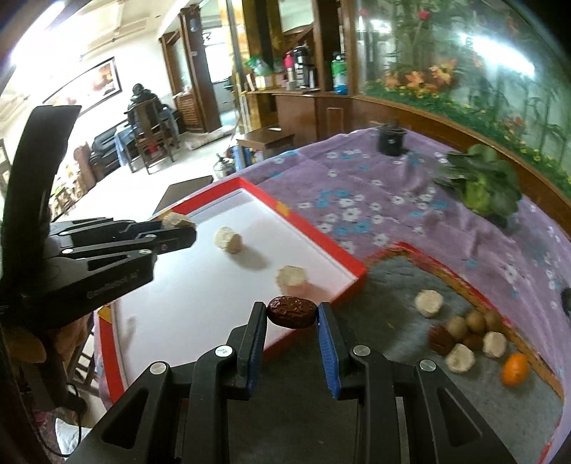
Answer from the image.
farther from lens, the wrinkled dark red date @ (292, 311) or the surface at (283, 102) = surface at (283, 102)
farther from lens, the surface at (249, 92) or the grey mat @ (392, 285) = surface at (249, 92)
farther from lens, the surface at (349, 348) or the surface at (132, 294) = surface at (132, 294)
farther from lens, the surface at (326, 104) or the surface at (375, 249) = surface at (326, 104)
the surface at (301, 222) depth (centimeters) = 24.9
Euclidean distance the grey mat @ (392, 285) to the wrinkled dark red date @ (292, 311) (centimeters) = 13.7
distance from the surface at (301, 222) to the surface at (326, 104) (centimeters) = 135.8
